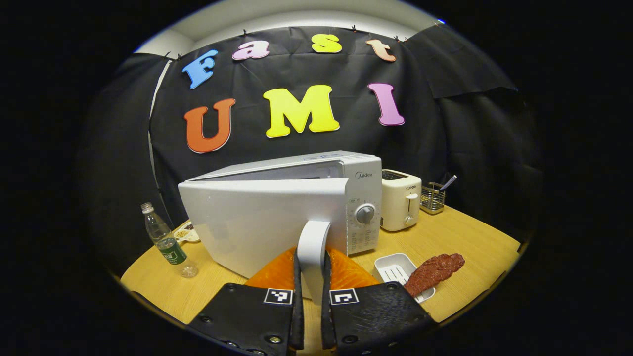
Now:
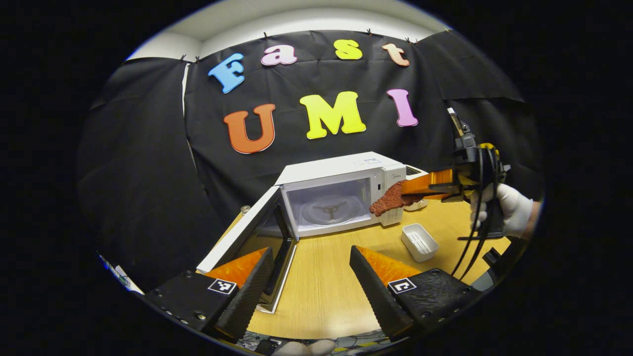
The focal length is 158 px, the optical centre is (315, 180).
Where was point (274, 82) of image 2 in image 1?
[240, 77]
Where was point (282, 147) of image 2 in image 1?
[238, 147]
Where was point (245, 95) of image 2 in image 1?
[209, 90]
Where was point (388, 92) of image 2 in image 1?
[370, 86]
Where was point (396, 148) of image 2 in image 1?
[378, 151]
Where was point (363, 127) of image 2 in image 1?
[335, 125]
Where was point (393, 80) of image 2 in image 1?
[376, 75]
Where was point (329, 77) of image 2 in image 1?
[301, 70]
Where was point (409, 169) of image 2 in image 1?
[390, 173]
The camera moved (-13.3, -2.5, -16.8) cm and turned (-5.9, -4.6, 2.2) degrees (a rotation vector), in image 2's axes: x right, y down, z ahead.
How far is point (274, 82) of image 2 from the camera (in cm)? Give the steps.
In image 1: (240, 77)
Lens distortion: too large to triangulate
Estimated depth ≈ 70.4 cm
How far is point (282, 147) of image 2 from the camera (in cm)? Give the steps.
In image 1: (238, 147)
Lens distortion: too large to triangulate
Estimated depth ≈ 81.1 cm
